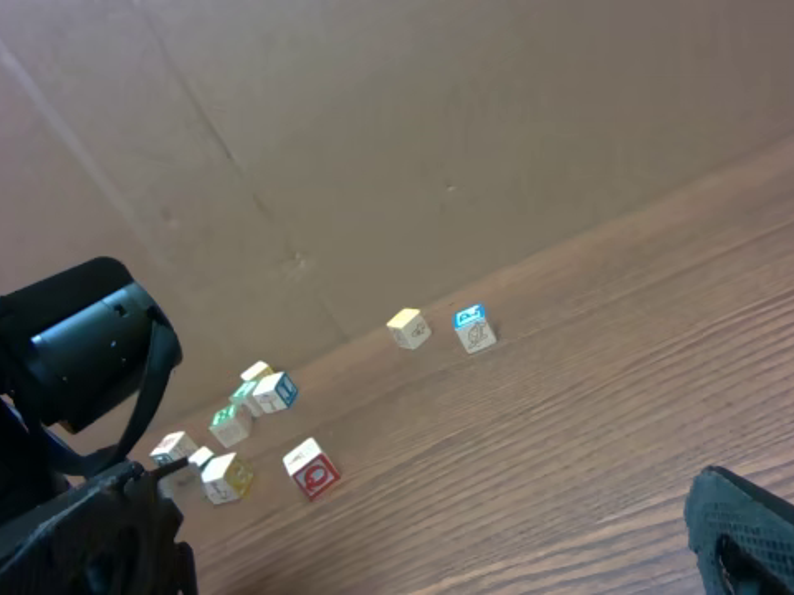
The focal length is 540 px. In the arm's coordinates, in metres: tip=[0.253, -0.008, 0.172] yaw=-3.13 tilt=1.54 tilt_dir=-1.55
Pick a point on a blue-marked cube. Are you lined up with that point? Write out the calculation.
Blue-marked cube: pixel (473, 329)
Where the gripper would land if lowered vertically: below the picture
Offset right in the picture ≈ -0.046 m
Offset up in the picture ≈ 0.359 m
Picture right, in the arm's axes = (cos(yaw), sin(yaw)) = (cos(-3.13), sin(-3.13)) = (-1.000, -0.012)
Picture up, in the arm's axes = (-sin(yaw), cos(yaw)) = (0.012, -1.000)
Move = offset right * picture right + offset up * picture up = -0.046 * (-1.000, -0.012) + 0.359 * (0.012, -1.000) = (0.050, -0.358) m
Goal = tip + move = (0.253, -0.008) + (0.050, -0.358) = (0.303, -0.366) m
Distance to move = sqrt(0.050^2 + (-0.358)^2) = 0.361 m
Lined up (within 0.02 m)? 0.361 >= 0.02, so no
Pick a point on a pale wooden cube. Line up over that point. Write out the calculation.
Pale wooden cube: pixel (227, 473)
Where the gripper would land if lowered vertically: below the picture
Offset right in the picture ≈ -0.286 m
Offset up in the picture ≈ 0.279 m
Picture right, in the arm's axes = (cos(yaw), sin(yaw)) = (cos(-3.13), sin(-3.13)) = (-1.000, -0.012)
Picture up, in the arm's axes = (-sin(yaw), cos(yaw)) = (0.012, -1.000)
Move = offset right * picture right + offset up * picture up = -0.286 * (-1.000, -0.012) + 0.279 * (0.012, -1.000) = (0.289, -0.276) m
Goal = tip + move = (0.253, -0.008) + (0.289, -0.276) = (0.542, -0.284) m
Distance to move = sqrt(0.289^2 + (-0.276)^2) = 0.400 m
Lined up before the move (within 0.02 m)? 0.400 >= 0.02, so no
